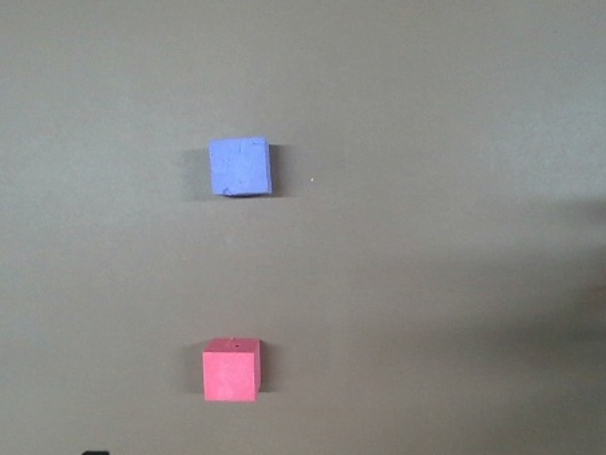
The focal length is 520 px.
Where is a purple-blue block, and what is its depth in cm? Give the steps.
Location: (238, 167)
Endpoints: (211, 168), (271, 165)
Size in the image = √((271 - 211)² + (168 - 165)²) = 60 px
True size ≈ 6.6 cm
Distance = focal length × true size / size in the image = 520 × 6.6 / 60 = 57.2 cm
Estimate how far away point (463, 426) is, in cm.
66.2
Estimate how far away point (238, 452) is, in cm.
67.8
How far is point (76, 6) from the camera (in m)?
0.60
